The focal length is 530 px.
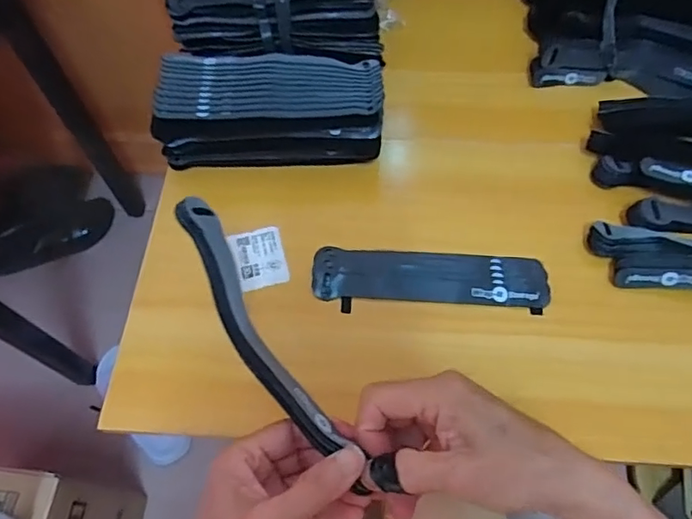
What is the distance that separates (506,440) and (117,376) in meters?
0.307

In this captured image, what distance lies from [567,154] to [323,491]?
1.388 ft

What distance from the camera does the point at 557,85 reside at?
1.864 feet

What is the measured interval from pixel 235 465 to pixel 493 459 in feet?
0.421

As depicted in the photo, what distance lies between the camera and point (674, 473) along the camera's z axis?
816 mm

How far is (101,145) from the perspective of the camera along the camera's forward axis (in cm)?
93.3

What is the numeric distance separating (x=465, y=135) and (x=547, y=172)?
0.304 ft

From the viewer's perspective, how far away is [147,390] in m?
0.433

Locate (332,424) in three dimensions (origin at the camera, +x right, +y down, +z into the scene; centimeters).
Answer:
(-0.8, 9.1, 29.3)

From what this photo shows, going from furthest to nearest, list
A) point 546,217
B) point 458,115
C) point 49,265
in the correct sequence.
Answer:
point 49,265 → point 458,115 → point 546,217

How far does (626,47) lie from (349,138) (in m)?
0.312

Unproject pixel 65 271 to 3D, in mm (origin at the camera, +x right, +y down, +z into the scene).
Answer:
(-559, 25, 1060)

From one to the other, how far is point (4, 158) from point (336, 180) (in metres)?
1.006

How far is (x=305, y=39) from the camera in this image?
0.540 metres

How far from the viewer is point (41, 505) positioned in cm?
58.6

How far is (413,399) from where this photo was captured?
0.895 feet

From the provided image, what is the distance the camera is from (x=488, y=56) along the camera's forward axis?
72.3 centimetres

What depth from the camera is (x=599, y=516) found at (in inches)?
9.92

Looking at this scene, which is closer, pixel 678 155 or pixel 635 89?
pixel 678 155

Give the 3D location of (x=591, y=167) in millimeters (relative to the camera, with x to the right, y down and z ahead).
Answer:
(240, -89, 518)

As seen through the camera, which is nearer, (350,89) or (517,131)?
(350,89)

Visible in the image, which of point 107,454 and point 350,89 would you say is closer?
point 350,89

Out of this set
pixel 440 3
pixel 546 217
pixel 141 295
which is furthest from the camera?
pixel 440 3
